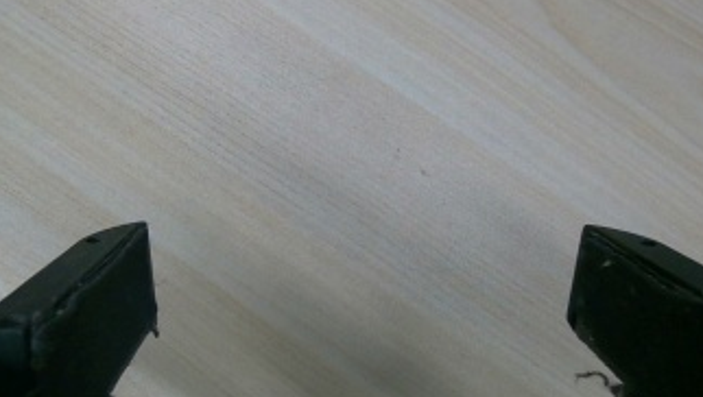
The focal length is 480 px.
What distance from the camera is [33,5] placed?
14.3 centimetres

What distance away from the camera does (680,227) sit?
15.7 cm

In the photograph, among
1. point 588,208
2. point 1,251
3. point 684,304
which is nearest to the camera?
point 684,304

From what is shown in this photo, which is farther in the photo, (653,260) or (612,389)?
(612,389)

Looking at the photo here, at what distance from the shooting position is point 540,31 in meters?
0.168

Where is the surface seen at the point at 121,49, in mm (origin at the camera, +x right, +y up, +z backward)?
(-72, 47, -144)

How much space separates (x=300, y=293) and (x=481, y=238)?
0.057 metres

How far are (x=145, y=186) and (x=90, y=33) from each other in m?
0.053

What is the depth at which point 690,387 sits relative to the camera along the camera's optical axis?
0.223 feet

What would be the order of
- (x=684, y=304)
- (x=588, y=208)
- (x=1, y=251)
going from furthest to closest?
1. (x=588, y=208)
2. (x=1, y=251)
3. (x=684, y=304)

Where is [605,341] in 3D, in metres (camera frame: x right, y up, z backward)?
(0.045, -0.026, -0.087)

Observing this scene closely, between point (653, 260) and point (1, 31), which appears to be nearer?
point (653, 260)

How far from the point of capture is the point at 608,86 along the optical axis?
167 millimetres

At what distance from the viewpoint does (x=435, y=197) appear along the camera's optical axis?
0.148 meters

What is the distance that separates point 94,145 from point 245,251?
2.17 inches

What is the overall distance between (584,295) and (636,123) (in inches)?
3.87

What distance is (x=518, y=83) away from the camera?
162 mm

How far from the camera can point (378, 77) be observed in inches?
6.09

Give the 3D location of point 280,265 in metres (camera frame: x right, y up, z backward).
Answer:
(-0.021, -0.019, -0.135)

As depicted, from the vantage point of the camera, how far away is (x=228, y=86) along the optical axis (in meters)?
0.146

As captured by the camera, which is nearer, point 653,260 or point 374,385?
point 653,260

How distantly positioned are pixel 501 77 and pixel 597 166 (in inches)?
1.67

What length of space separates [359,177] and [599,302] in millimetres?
76
